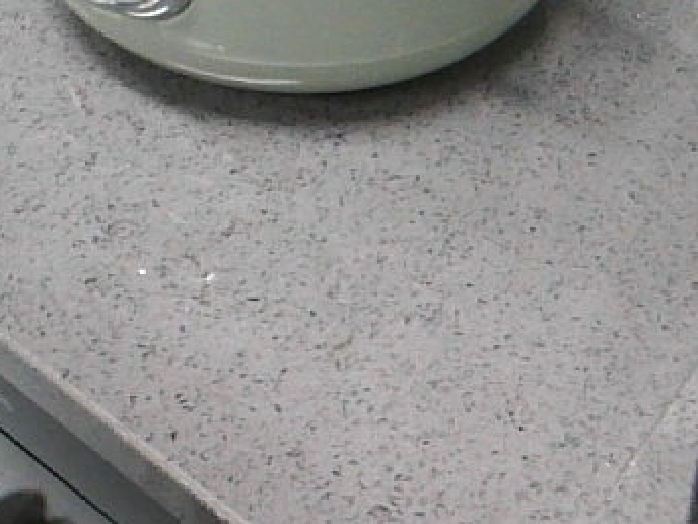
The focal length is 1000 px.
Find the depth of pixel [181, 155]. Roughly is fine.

0.40 metres

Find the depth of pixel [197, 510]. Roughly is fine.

0.32 metres

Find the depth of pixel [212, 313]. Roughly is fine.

0.35 metres

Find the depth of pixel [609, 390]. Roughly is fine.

0.34 metres

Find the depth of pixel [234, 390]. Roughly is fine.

0.33 metres

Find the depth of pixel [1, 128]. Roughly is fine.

0.40 metres

